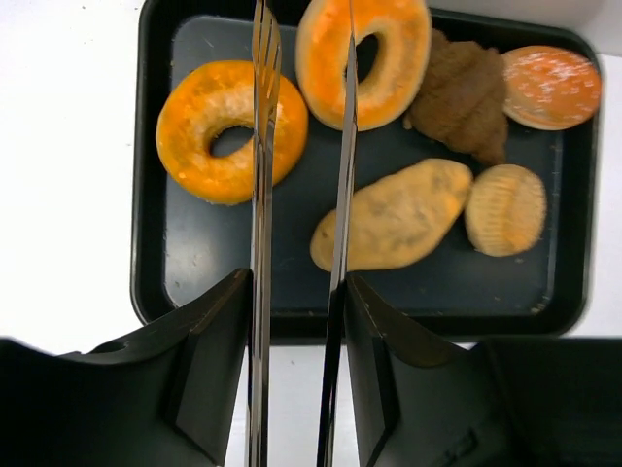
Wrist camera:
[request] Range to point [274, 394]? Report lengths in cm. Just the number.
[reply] 28.2
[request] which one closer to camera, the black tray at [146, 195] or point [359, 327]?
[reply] point [359, 327]
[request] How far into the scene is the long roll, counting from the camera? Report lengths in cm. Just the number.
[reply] 25.0
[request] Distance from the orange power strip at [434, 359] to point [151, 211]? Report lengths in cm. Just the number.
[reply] Not visible
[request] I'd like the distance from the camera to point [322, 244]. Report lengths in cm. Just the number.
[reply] 24.0
